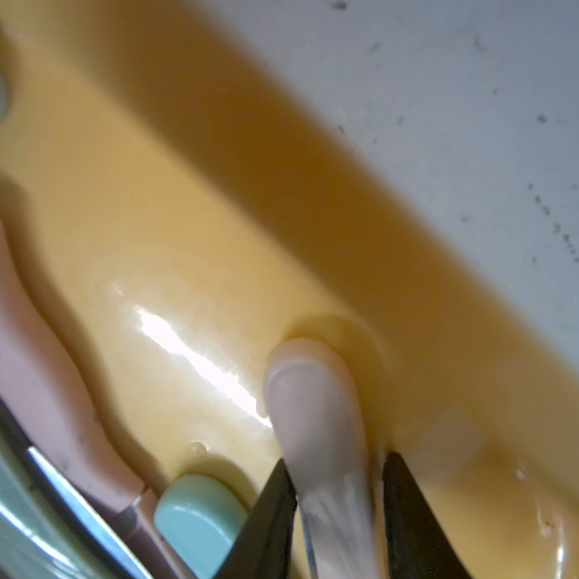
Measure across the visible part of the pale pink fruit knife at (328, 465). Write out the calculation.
Actual size ≈ 2.0 cm
Edges: (291, 476), (367, 455)
Size in pixels = √((367 - 291)² + (476 - 455)²) = 79 px
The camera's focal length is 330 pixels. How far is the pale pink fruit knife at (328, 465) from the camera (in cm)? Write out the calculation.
Depth = focal length · actual size / size in pixels = 330 · 2.0 / 79 = 8.4 cm
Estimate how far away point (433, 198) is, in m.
0.079
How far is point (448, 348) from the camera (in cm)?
8.9
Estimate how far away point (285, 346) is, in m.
0.085
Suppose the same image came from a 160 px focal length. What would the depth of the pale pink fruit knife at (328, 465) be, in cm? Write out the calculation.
Depth = focal length · actual size / size in pixels = 160 · 2.0 / 79 = 4.1 cm
